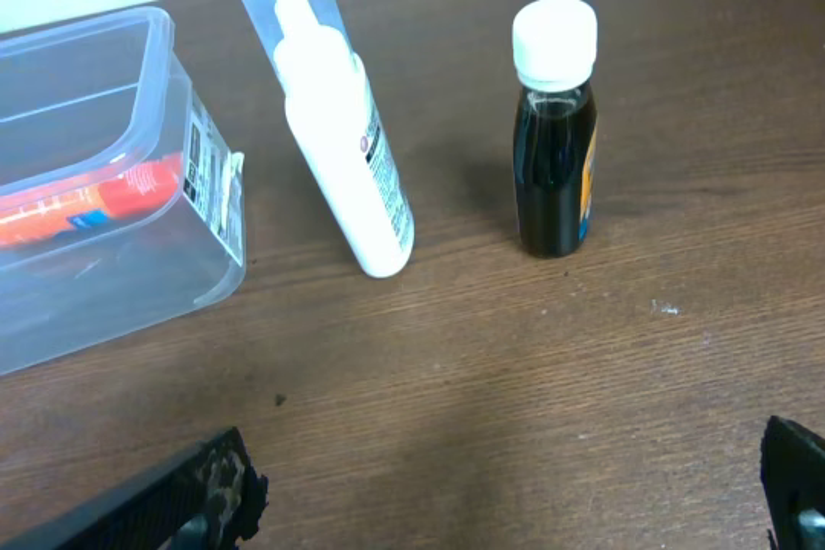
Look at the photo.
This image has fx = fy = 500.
In the camera view, is neither 'the gripper is left of the white bottle at pixel (330,109)' nor 'the white bottle at pixel (330,109) is right of the gripper' false?
no
When the container at pixel (124,223) is dragged toward the photo's centre, which side of it leads, left or right?
right
